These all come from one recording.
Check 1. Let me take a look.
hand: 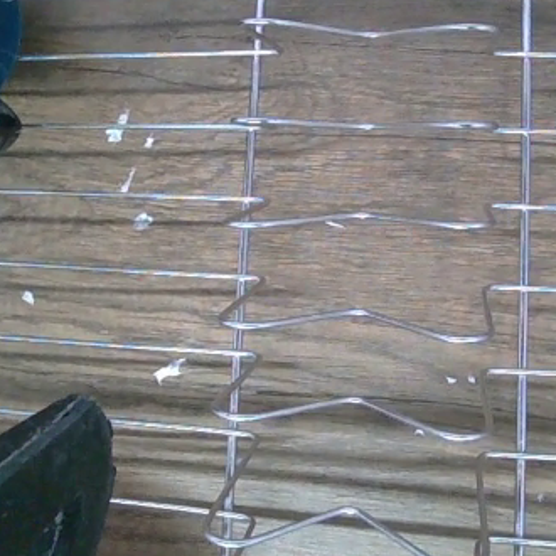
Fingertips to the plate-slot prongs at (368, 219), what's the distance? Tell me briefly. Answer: Around 19.0 centimeters to the plate-slot prongs at (368, 219).
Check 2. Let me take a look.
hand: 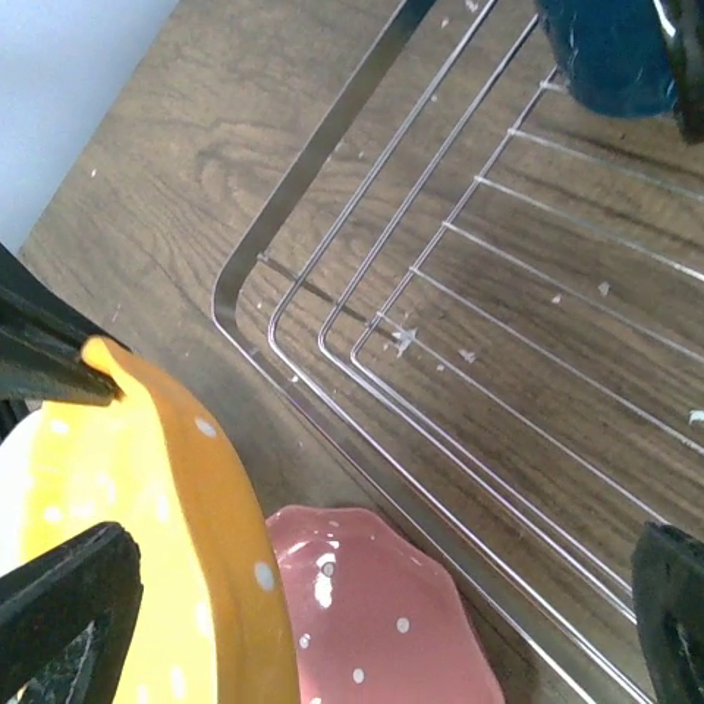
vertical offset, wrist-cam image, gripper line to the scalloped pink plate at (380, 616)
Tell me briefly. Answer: Roughly 16.0 centimeters down.
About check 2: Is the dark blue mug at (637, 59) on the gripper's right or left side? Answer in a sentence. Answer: For the dark blue mug at (637, 59), it's right.
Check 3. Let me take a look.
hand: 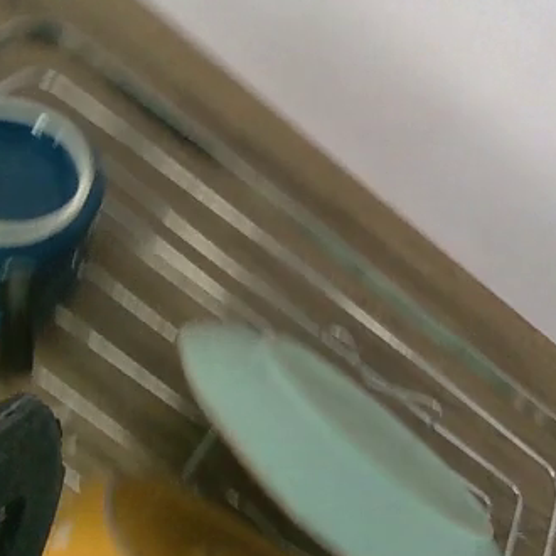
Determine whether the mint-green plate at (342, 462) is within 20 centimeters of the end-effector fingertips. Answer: Yes.
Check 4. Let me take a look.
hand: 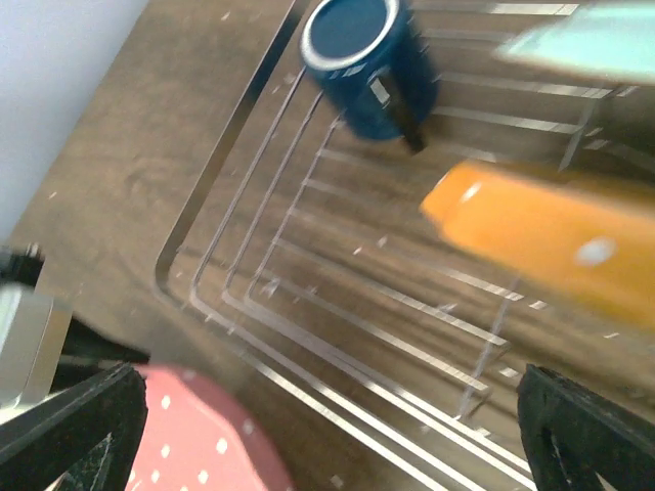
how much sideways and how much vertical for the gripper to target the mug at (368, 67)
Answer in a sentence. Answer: Translate 2.4 centimeters to the right and 6.7 centimeters up.
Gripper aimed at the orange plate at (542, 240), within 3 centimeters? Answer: No.
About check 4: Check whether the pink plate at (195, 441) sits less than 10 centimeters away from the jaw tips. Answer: No.
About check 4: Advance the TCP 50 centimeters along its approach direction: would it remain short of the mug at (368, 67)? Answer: No.
